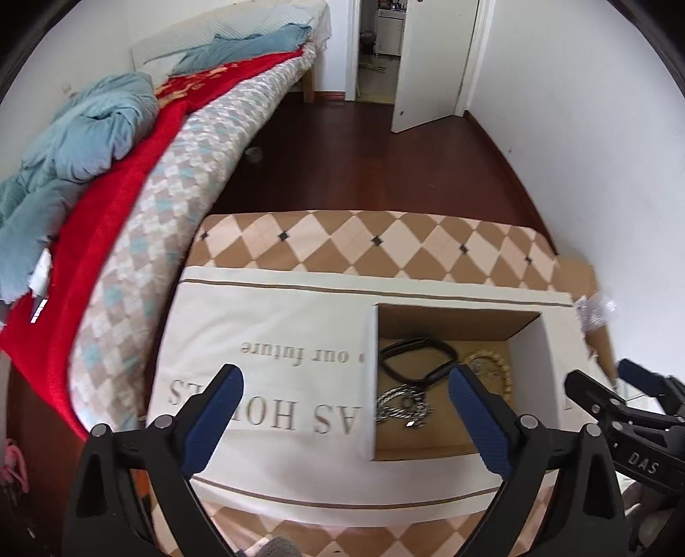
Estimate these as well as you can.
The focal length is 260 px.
I'd like to know which is nearer the camera: the point at (x=156, y=349) or the point at (x=296, y=202).
=> point at (x=156, y=349)
Which has the lower depth value, the point at (x=457, y=132) or the point at (x=463, y=313)?
=> point at (x=463, y=313)
Camera-to-point at (x=153, y=410) range, in cm? Just the number.
=> 21.3
Let me check the distance from the point at (x=153, y=410) to the point at (x=481, y=364). I need it in cm. Just the number.
=> 37.0
please estimate depth for the point at (x=331, y=294)
I need it in cm. Just the number.
=> 29.3
Find the depth of the point at (x=481, y=364). I need it in cm. Just the number.
=> 25.3
